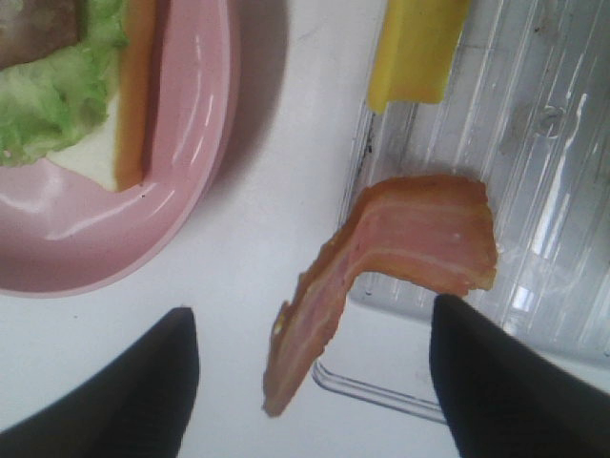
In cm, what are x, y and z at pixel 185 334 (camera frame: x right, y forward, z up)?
(-2.7, 10.9, -2.8)

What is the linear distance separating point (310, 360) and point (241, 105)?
0.112 meters

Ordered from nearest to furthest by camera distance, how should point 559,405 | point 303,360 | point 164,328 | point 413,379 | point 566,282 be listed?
point 559,405 < point 164,328 < point 303,360 < point 566,282 < point 413,379

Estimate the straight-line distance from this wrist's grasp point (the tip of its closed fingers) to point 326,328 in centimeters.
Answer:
2.6

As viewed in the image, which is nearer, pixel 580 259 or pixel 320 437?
pixel 580 259

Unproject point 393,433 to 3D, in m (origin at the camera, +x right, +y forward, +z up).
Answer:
(0.042, 0.232, -0.107)

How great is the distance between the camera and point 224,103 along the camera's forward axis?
0.166 m

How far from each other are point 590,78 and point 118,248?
0.657ft

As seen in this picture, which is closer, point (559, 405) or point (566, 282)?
point (559, 405)

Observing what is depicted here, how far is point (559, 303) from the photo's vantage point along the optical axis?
19.8cm

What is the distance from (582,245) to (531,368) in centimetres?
12.8

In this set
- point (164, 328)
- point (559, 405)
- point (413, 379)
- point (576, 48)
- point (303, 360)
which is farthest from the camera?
point (413, 379)

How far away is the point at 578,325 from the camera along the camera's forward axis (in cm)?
20.0

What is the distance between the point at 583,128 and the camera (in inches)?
7.03

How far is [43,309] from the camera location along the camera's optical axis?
253 millimetres

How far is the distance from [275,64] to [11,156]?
0.113 metres

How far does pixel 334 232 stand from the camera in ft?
0.689

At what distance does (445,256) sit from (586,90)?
7.9 centimetres

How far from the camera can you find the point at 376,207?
180mm

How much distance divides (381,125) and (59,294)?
0.155 metres

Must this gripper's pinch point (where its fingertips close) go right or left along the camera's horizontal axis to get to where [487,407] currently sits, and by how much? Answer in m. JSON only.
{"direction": "right", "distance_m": 0.034}

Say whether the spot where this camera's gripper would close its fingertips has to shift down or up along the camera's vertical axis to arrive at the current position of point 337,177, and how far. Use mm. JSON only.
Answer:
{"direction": "up", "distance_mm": 45}

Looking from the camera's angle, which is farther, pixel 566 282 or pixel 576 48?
pixel 566 282

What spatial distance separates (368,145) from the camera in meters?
0.195

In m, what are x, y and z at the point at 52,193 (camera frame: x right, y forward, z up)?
(-0.118, 0.225, 0.008)

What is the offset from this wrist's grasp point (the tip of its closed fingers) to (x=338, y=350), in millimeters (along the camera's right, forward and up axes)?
(16, 105, -35)

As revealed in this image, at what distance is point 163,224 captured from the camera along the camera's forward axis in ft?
0.657
